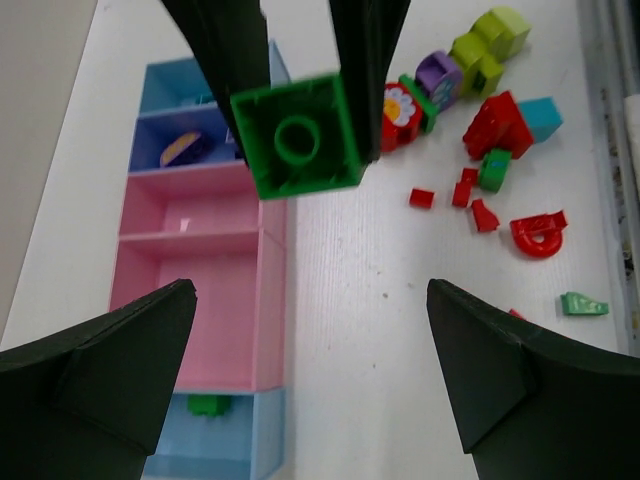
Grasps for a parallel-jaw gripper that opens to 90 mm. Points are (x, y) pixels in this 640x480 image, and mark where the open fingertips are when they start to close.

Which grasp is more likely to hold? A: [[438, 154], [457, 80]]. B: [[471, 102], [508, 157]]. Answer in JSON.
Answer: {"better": "B", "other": "misses"}

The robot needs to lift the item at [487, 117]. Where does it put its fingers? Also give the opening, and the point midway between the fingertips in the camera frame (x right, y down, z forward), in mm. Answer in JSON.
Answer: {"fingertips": [[462, 109], [522, 161]], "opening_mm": 82, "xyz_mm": [168, -111, 388]}

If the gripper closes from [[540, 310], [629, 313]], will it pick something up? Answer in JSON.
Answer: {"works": true}

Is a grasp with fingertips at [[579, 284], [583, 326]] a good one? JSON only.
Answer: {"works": true}

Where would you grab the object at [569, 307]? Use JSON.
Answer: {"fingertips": [[581, 283], [584, 328]]}

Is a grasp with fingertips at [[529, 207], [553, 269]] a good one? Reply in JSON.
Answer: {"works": true}

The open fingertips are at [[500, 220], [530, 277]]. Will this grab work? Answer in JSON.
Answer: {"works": false, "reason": "slips"}

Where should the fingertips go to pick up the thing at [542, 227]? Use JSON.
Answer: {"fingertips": [[523, 209], [557, 266]]}

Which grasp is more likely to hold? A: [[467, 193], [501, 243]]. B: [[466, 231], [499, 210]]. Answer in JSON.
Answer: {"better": "B", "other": "blocked"}

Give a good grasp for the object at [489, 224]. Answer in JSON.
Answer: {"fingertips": [[463, 226], [501, 209]]}

